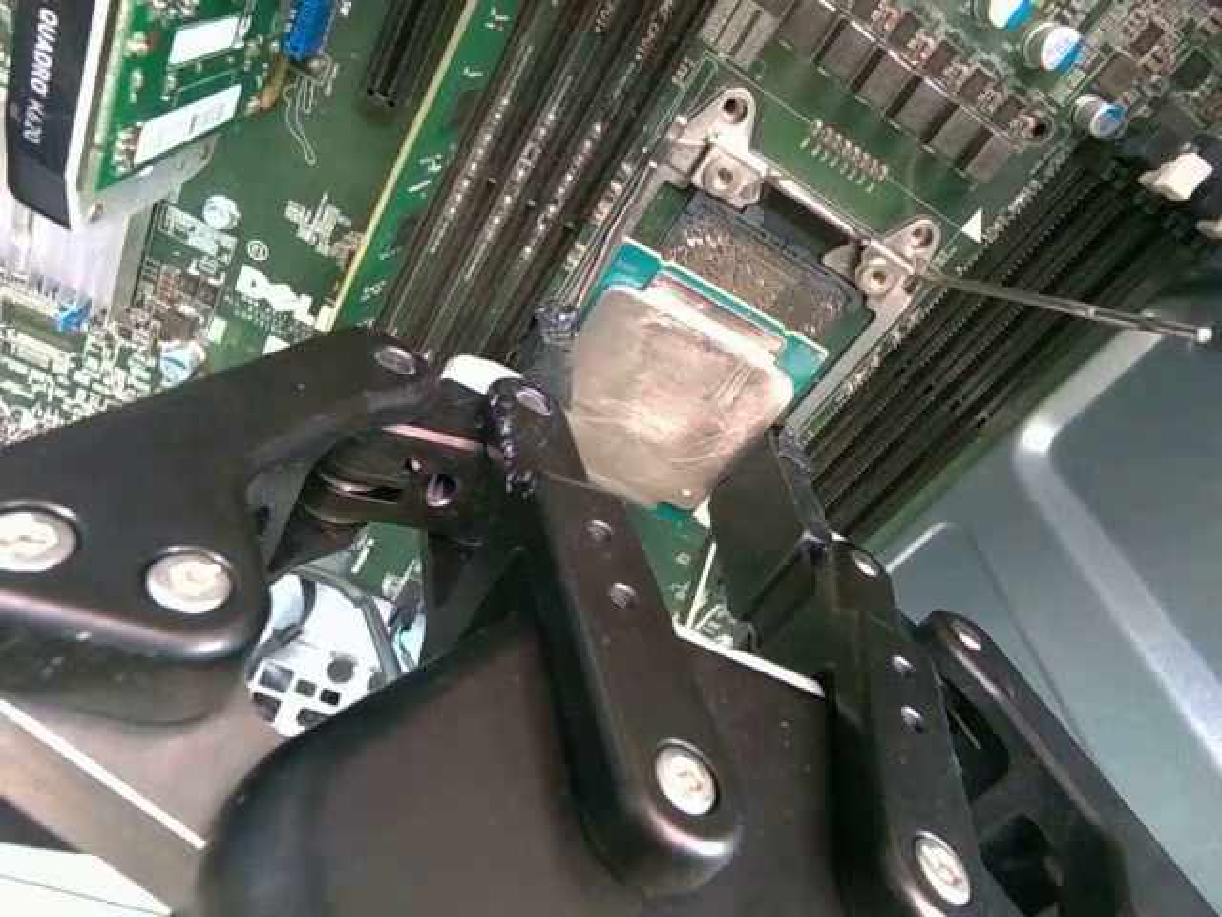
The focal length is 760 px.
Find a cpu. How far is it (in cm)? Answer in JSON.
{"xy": [669, 383], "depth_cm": 14.2}
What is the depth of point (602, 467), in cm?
15.4
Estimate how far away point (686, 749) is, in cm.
6.5
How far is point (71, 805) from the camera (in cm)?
5.5
